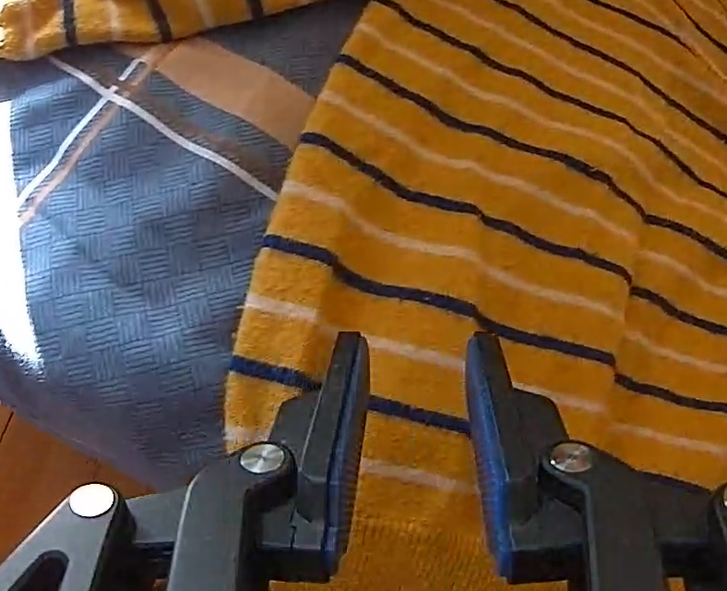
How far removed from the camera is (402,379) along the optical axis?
193 mm

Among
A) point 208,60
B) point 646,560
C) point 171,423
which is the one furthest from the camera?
point 208,60

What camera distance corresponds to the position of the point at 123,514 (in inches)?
2.89

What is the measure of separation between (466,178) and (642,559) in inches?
7.24

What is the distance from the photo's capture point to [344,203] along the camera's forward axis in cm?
20.8

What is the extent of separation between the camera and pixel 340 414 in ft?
0.310

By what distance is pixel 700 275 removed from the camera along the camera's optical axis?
237 millimetres

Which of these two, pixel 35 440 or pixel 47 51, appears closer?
pixel 47 51

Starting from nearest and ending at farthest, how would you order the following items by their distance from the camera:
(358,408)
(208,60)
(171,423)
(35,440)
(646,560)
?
(646,560), (358,408), (171,423), (208,60), (35,440)

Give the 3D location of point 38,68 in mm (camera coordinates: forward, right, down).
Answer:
(205, -147, -92)

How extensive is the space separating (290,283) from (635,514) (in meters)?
0.147

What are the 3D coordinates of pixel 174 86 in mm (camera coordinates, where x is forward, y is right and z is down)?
(215, -80, -84)

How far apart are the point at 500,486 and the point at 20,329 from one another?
18.1cm

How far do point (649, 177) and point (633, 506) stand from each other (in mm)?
221

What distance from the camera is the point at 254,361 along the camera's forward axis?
0.613 ft

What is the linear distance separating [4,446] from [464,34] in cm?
97.0

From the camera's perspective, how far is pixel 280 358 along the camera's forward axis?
0.614 feet

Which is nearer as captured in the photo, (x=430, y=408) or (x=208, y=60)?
(x=430, y=408)

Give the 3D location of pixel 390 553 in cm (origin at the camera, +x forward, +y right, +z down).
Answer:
(17.9, 0.7, 8.8)

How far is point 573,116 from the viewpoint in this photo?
242mm

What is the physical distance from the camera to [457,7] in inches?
9.72
